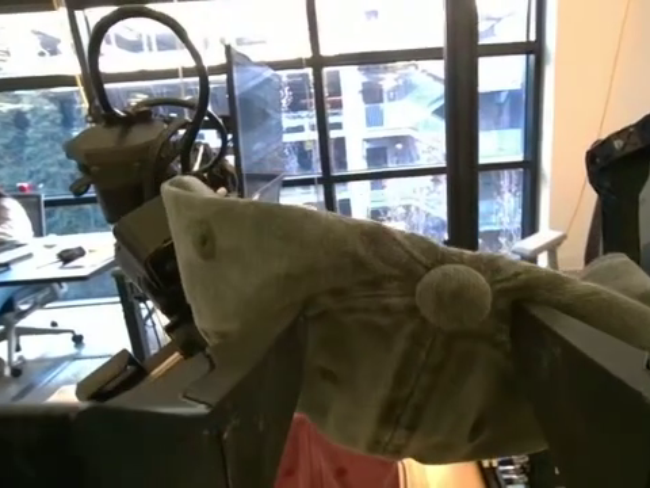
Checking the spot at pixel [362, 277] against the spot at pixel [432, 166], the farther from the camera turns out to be the spot at pixel [432, 166].
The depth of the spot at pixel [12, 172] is 3.46 meters.
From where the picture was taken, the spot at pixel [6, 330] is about 2.89 meters away.
